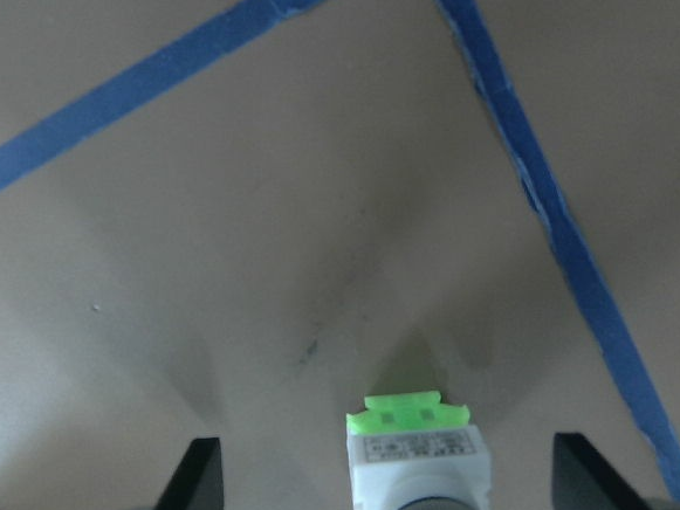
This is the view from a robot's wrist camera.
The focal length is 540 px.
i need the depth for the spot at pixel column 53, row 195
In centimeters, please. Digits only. 15.2
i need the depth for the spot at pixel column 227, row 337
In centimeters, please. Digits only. 16.6
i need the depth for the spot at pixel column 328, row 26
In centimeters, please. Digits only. 14.5
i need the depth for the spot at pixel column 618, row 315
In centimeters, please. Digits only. 17.3
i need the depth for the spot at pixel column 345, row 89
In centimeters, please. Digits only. 15.0
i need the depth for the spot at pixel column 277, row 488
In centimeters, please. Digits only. 18.1
